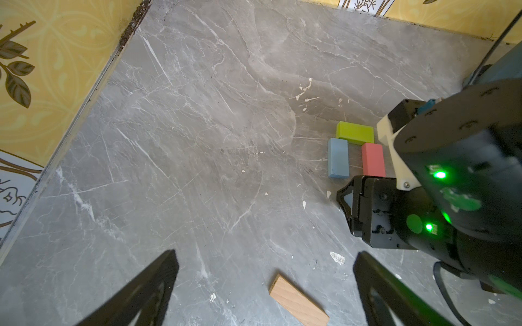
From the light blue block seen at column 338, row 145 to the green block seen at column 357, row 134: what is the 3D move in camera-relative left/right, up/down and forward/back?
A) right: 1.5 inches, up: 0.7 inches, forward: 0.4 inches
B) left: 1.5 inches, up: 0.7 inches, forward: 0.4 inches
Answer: A
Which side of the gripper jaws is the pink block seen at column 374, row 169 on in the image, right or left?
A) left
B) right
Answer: B
